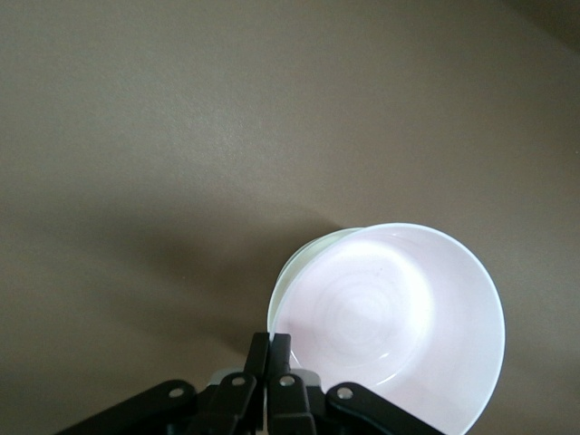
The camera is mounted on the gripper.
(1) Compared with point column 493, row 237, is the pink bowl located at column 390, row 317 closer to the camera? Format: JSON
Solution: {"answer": true}
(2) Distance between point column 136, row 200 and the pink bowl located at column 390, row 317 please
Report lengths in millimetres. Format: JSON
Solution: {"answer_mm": 179}
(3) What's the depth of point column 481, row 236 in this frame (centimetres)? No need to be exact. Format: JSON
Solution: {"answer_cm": 29}
